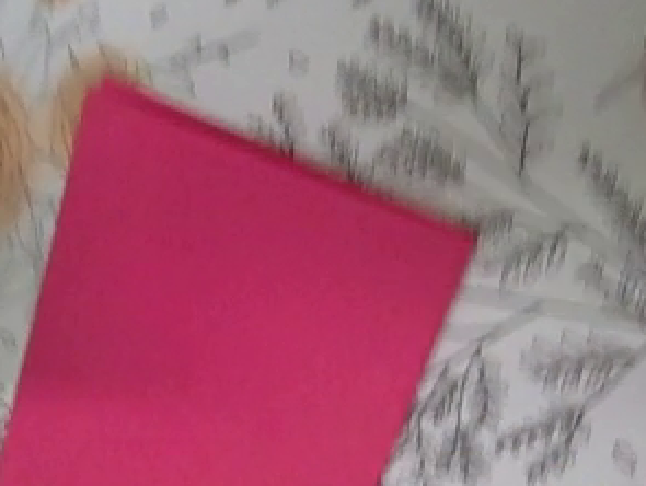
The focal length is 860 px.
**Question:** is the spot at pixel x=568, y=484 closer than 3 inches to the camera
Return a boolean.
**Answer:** false

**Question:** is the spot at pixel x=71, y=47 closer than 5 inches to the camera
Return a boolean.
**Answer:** false

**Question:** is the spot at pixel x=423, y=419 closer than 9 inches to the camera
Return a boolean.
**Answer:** true

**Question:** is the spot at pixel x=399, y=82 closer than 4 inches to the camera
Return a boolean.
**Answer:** false

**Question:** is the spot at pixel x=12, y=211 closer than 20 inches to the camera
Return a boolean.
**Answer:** true

